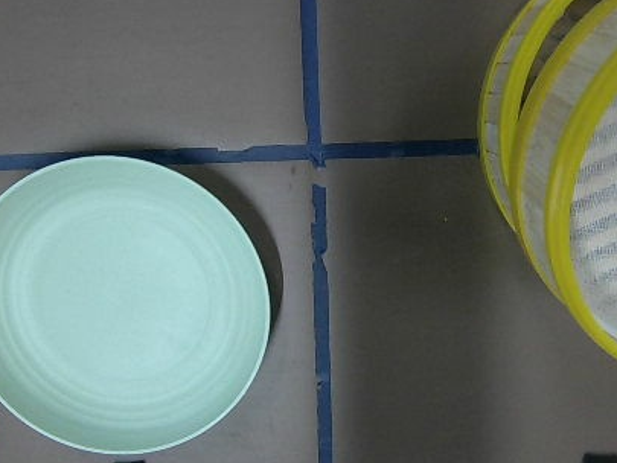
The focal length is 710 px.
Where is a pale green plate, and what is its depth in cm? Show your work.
Pixel: (113, 302)
Edge pixels: (113, 157), (113, 453)
Size in the image = 453 - 157 = 296 px
Physical size ≈ 19.7 cm
Distance from the camera = focal length · physical size / size in the image = 710 · 19.7 / 296 = 47.3 cm
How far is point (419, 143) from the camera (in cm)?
45.6
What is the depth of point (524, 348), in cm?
48.4
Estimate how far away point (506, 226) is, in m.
0.466
